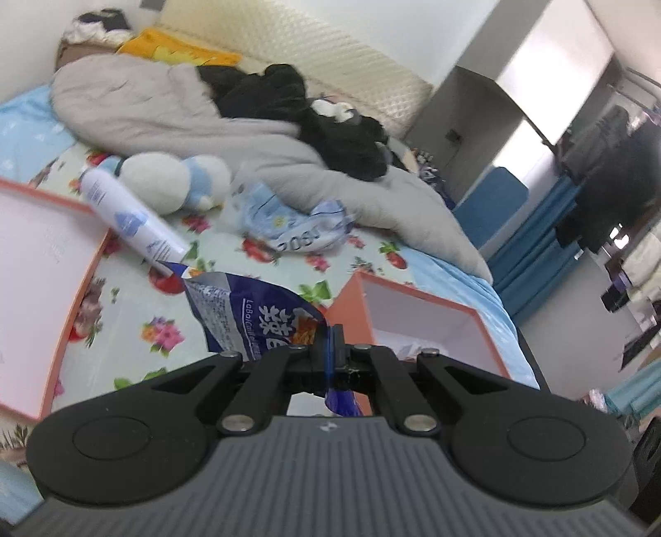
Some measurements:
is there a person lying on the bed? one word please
no
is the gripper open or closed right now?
closed on a package
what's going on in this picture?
a black gripper is holding a dark blue snack package over a messy bed with a grey blanket, a stuffed toy, a white can and an open box on it.
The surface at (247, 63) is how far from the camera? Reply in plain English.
From the viewpoint of this photo, the surface at (247, 63) is 4.9 feet away.
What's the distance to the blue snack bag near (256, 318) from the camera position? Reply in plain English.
The blue snack bag near (256, 318) is at a depth of 0.5 feet.
